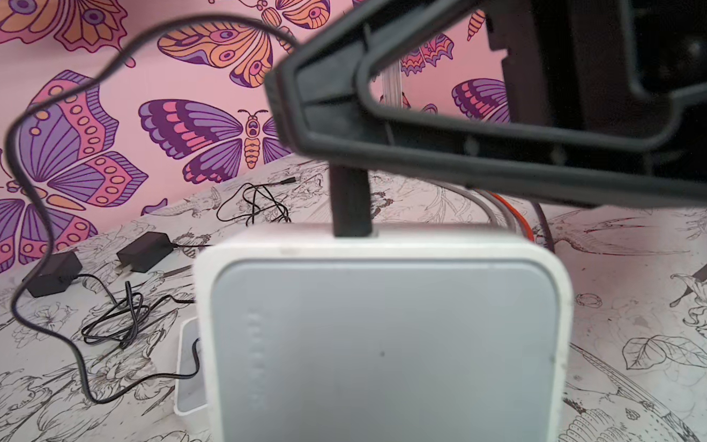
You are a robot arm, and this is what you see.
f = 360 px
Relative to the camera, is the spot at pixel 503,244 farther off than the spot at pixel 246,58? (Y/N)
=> N.
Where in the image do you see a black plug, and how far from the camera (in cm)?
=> 351,200, 6.7 cm
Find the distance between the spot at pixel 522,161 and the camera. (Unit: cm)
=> 6.2
